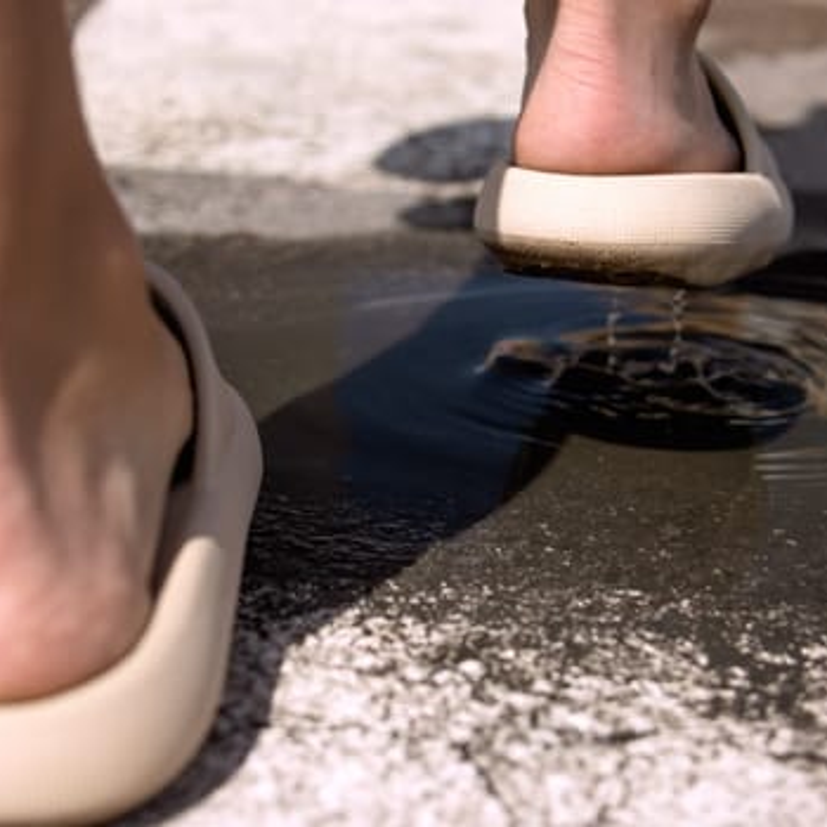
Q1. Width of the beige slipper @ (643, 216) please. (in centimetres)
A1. 10.0 centimetres

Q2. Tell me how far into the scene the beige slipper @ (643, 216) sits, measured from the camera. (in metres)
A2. The beige slipper @ (643, 216) sits about 0.829 metres away.

